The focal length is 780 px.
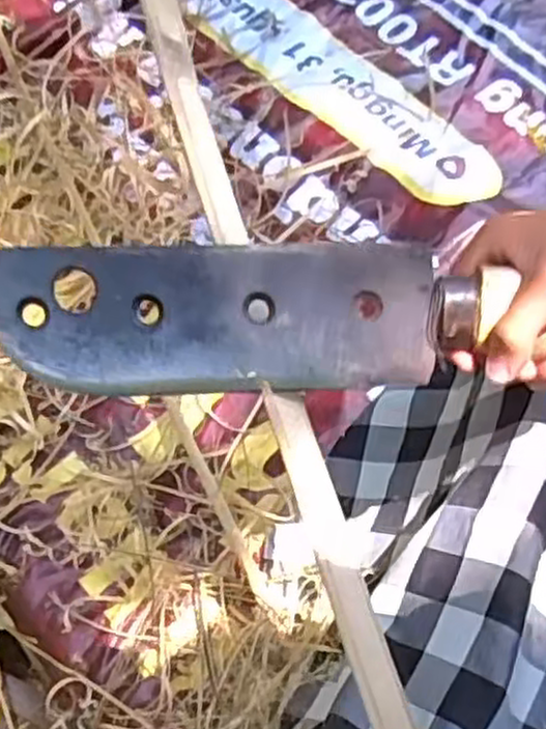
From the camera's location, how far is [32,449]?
0.673m

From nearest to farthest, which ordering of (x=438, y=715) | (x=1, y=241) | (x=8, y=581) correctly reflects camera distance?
(x=438, y=715), (x=8, y=581), (x=1, y=241)

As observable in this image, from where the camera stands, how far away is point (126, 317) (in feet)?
1.262

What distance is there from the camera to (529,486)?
1.411ft

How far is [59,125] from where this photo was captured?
2.661 ft

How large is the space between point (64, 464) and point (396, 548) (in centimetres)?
29.8

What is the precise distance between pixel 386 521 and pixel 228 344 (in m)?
0.239

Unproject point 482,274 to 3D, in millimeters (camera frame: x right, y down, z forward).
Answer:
(101, -41, 389)

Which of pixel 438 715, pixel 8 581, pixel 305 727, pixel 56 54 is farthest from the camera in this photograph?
pixel 56 54

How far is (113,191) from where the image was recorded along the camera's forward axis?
77.8 centimetres

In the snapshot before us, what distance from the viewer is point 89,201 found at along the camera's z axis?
30.72 inches

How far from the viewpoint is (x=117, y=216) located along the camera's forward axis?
76.8 cm

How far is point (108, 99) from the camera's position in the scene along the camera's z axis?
0.862 m

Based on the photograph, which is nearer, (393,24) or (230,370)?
(230,370)

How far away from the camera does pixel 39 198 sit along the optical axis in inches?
31.23

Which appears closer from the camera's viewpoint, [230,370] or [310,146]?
[230,370]

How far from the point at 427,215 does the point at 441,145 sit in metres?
0.090

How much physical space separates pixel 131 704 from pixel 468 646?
0.993 feet

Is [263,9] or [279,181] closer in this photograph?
[279,181]

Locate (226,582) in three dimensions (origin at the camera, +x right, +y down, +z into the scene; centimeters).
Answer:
(-3.8, 17.6, 61.2)

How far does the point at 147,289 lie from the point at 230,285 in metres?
0.039

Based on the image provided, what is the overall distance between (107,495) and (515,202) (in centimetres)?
47.5

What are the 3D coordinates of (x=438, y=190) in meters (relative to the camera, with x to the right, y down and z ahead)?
(0.160, -0.161, 0.790)
